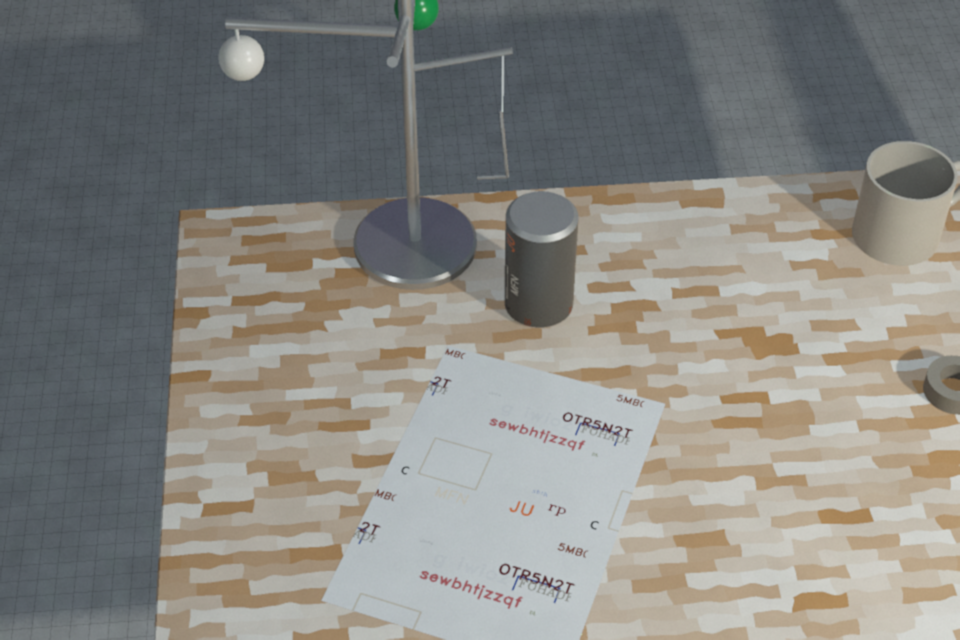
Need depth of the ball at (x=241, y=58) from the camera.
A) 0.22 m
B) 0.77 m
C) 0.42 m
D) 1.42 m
D
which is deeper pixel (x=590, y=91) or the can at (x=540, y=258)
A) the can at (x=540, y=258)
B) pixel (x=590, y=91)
B
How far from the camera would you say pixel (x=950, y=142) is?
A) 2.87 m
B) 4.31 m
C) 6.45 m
A
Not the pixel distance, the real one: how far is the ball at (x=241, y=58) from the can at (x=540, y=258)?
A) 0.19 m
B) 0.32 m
B
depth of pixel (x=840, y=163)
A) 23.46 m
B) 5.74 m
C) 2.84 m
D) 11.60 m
C
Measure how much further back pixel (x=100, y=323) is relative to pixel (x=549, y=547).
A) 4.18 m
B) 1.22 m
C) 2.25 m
B
